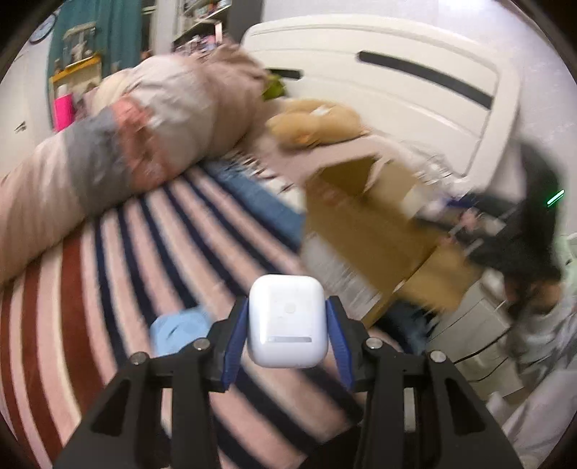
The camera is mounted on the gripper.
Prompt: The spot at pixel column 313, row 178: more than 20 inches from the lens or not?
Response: No.

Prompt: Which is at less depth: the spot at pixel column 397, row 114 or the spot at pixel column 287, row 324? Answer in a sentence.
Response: For the spot at pixel column 397, row 114 versus the spot at pixel column 287, row 324, closer to the camera is the spot at pixel column 287, row 324.

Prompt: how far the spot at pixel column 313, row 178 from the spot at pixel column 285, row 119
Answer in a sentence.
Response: Going straight from the spot at pixel column 313, row 178 to the spot at pixel column 285, row 119 covers 15.1 inches.

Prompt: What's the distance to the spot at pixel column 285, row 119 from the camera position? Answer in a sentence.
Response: The range from the camera to the spot at pixel column 285, row 119 is 20.7 inches.

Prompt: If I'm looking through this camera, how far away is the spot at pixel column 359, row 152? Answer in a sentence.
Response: The distance between the lens and the spot at pixel column 359, row 152 is 19.7 inches.

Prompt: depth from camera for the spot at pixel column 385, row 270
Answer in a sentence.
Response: The camera depth at the spot at pixel column 385, row 270 is 7.9 inches.

